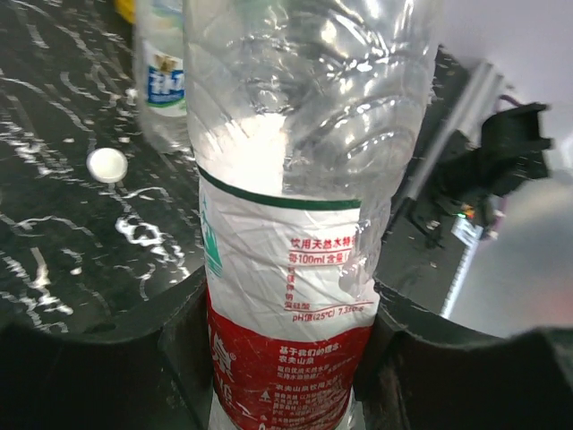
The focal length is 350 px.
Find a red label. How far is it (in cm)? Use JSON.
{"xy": [275, 384], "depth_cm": 8.7}
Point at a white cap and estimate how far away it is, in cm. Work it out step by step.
Position in the image: (106, 163)
Endpoints: (107, 148), (107, 183)
Span in pixels = 183 − 148 = 35 px
True span ≈ 3.5 cm
Distance = focal length × true span ÷ span in pixels = 350 × 3.5 ÷ 35 = 35.0 cm
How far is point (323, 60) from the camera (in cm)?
6.6
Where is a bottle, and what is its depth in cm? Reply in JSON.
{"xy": [309, 90], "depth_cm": 6.8}
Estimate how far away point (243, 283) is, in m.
0.08
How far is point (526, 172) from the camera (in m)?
0.39
